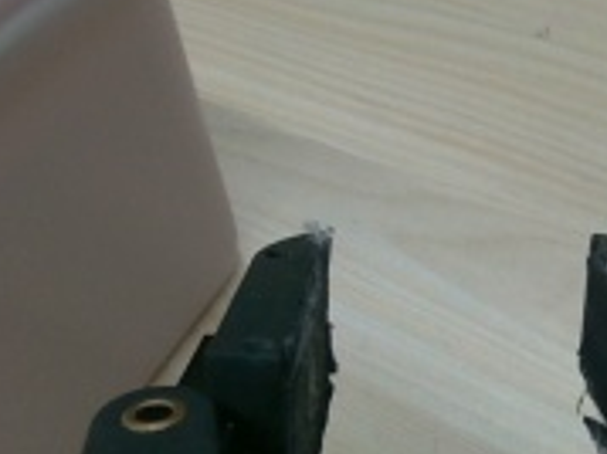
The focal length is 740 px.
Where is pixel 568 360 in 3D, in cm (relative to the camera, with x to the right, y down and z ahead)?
(8.3, 4.2, 22.2)

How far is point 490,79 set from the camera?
30.2cm

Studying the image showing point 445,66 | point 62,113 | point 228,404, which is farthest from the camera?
point 445,66

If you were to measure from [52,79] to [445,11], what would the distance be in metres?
0.219

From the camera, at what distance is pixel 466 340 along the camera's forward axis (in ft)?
0.758

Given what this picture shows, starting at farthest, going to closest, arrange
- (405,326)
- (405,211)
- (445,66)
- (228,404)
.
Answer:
(445,66) > (405,211) > (405,326) > (228,404)

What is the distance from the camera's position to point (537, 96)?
0.959ft

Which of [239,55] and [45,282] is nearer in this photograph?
[45,282]

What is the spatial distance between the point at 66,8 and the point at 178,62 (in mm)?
42

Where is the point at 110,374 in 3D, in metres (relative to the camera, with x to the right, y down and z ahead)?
(-0.054, 0.042, 0.216)

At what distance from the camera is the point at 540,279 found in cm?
24.0

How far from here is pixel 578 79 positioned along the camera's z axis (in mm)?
296

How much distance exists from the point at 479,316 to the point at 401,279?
29mm

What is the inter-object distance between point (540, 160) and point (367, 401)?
0.116m

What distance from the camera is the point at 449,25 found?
32.7 cm

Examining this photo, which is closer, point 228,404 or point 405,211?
point 228,404

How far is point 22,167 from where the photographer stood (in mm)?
163

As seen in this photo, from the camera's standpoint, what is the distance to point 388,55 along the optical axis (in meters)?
0.318

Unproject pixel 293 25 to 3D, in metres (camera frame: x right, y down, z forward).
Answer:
(-0.003, -0.091, 0.339)

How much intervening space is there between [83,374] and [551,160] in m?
0.178

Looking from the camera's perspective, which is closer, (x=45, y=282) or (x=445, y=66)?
(x=45, y=282)

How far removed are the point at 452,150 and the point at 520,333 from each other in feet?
0.269

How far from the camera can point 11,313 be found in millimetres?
176
